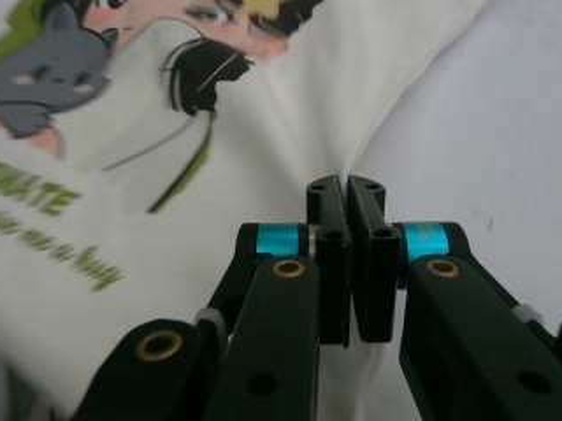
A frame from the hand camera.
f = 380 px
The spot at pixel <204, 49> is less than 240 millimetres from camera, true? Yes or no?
yes
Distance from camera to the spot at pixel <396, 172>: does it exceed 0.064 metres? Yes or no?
yes
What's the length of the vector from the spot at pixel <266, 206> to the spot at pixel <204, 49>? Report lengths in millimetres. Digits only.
96
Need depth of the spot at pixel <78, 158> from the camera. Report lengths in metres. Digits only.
0.163
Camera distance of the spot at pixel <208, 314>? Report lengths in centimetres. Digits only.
6.9
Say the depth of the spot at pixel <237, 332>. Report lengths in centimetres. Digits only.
5.8
